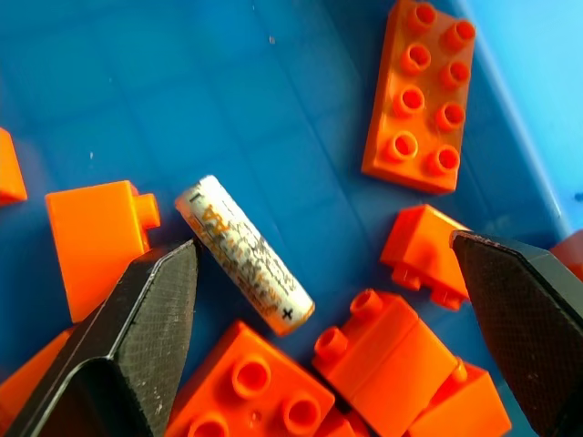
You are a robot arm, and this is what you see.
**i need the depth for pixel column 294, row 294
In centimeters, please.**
approximately 9.6 centimeters

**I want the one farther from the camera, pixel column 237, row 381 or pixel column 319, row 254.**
pixel column 319, row 254

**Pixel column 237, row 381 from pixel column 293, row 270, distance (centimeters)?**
approximately 3.7 centimeters

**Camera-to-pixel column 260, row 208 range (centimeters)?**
approximately 11.2 centimeters

